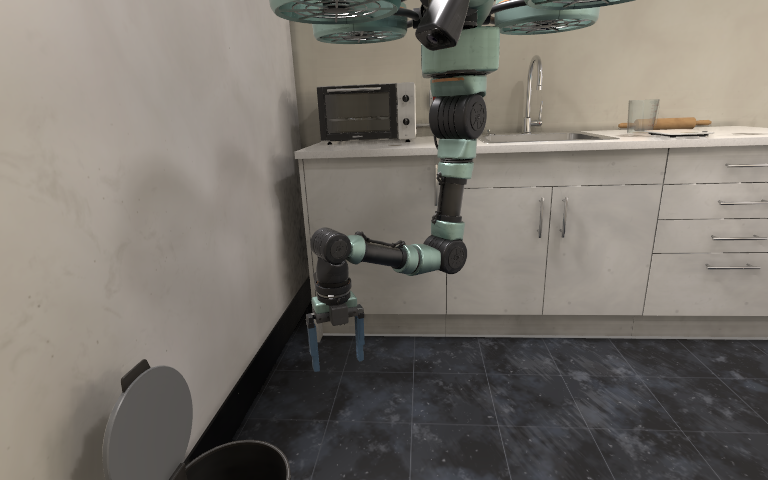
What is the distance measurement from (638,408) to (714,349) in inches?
25.24

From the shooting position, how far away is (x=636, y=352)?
1.869 meters

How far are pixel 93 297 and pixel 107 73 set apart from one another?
0.479 m

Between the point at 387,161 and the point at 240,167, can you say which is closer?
the point at 240,167

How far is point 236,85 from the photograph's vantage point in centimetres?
155.5

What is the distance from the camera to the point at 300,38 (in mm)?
2201

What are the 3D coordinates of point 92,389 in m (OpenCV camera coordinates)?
(-0.593, 0.304, 0.867)

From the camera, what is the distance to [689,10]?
2.016 metres

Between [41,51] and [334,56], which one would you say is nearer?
[41,51]

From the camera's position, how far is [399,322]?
205.8 centimetres

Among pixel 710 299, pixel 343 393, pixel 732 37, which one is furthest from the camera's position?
pixel 732 37

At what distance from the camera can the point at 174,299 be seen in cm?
115.5

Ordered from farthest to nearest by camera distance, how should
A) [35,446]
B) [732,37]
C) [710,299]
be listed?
[732,37], [710,299], [35,446]

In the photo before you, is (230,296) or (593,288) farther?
(593,288)

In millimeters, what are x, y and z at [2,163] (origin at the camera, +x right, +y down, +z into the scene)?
(-615, -123, 687)

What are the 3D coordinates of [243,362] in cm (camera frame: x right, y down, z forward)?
(-52.4, 45.7, 158.7)

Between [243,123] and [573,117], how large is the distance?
1.634m

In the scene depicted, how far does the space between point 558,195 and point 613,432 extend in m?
0.889

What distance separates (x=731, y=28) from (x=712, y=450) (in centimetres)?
190.4

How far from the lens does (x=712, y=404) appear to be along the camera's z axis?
153.8 centimetres

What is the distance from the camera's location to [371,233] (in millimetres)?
1866

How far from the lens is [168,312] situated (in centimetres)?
112.7

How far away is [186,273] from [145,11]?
0.678m
